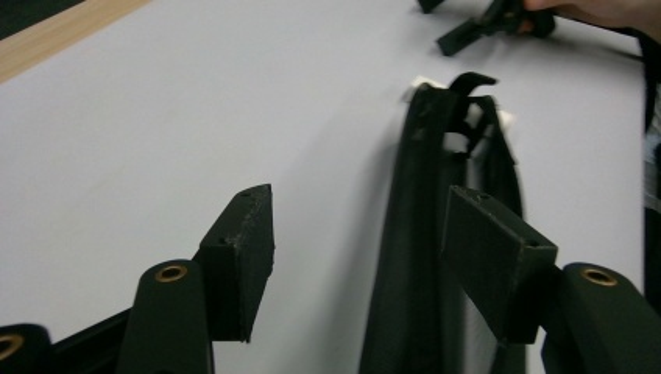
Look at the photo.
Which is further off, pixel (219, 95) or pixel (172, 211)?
Pixel (219, 95).
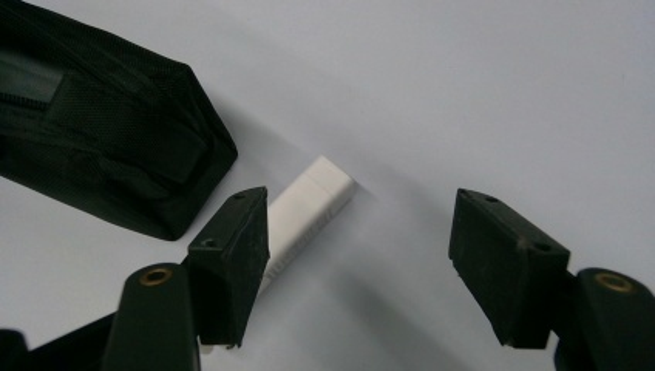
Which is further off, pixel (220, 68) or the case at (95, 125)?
Pixel (220, 68).
